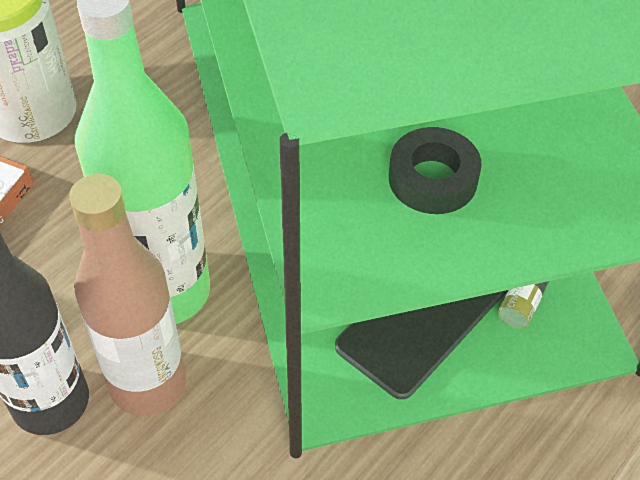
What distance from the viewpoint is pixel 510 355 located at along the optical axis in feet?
2.500

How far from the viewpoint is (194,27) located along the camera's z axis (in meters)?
0.984

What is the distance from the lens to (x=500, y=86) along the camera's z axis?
1.514ft

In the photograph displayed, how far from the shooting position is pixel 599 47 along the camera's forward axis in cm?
47.8

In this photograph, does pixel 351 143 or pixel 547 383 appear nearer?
pixel 351 143

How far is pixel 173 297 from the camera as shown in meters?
0.752

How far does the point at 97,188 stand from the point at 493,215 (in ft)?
0.828

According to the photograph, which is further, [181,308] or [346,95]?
[181,308]

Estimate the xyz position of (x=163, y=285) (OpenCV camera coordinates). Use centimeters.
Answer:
(-10.3, 3.0, 63.7)

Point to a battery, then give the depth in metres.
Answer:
(521, 304), 0.760 metres

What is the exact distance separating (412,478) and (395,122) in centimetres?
34.6

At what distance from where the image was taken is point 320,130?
443 millimetres

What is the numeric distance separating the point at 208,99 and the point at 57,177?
16.1cm

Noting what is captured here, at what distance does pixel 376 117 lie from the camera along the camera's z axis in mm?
448

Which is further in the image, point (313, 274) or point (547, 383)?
point (547, 383)

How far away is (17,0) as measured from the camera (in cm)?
79.1

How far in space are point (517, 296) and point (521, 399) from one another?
0.081 m

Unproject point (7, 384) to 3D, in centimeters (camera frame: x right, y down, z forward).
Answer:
(-21.3, 9.9, 65.9)
